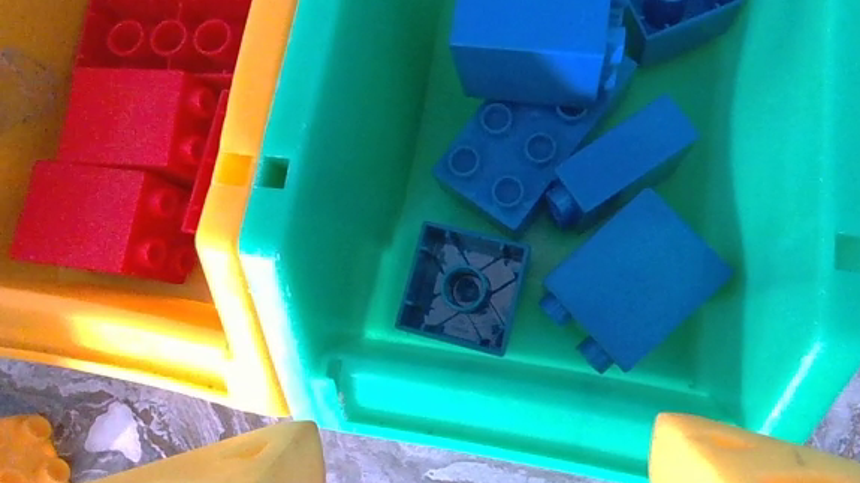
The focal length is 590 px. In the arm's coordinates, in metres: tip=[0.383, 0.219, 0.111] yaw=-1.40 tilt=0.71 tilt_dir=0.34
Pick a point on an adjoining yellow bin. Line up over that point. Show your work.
Adjoining yellow bin: at (103, 316)
Spot straight below the gripper: (516, 422)
Gap right in the image ~ -0.110 m
Gap up in the image ~ 0.028 m
Image right, in the arm's axes = (cos(yaw), sin(yaw)) = (cos(-1.40), sin(-1.40)) = (0.170, -0.985)
Image up, in the arm's axes = (-sin(yaw), cos(yaw)) = (0.985, 0.170)
Move = gap right * image right + gap up * image up = -0.110 * (0.170, -0.985) + 0.028 * (0.985, 0.170) = (0.009, 0.113) m
Goal = tip + move = (0.383, 0.219) + (0.009, 0.113) = (0.392, 0.332) m
Distance to move = sqrt(0.009**2 + 0.113**2) = 0.113 m
Lined up before the move (within 0.02 m)? 0.113 >= 0.02, so no
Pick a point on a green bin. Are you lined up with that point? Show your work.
Green bin: at (778, 163)
Spot straight below the gripper: (516, 422)
Gap right in the image ~ 0.062 m
Gap up in the image ~ 0.054 m
Image right, in the arm's axes = (cos(yaw), sin(yaw)) = (cos(-1.40), sin(-1.40)) = (0.170, -0.985)
Image up, in the arm's axes = (-sin(yaw), cos(yaw)) = (0.985, 0.170)
Move = gap right * image right + gap up * image up = 0.062 * (0.170, -0.985) + 0.054 * (0.985, 0.170) = (0.064, -0.052) m
Goal = tip + move = (0.383, 0.219) + (0.064, -0.052) = (0.447, 0.167) m
Distance to move = sqrt(0.064**2 + (-0.052)**2) = 0.082 m
Lined up (within 0.02 m)? 0.082 >= 0.02, so no
